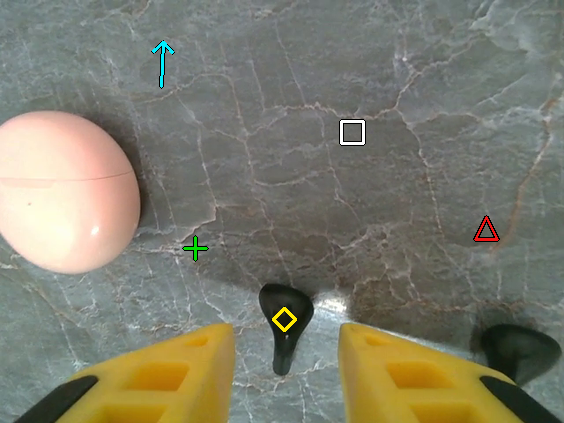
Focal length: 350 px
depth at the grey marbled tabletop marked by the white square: 8.7 centimetres.
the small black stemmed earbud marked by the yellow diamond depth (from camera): 9.7 centimetres.
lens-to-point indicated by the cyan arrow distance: 9.5 centimetres.
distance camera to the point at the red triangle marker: 8.5 centimetres.
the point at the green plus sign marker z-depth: 11.0 centimetres.
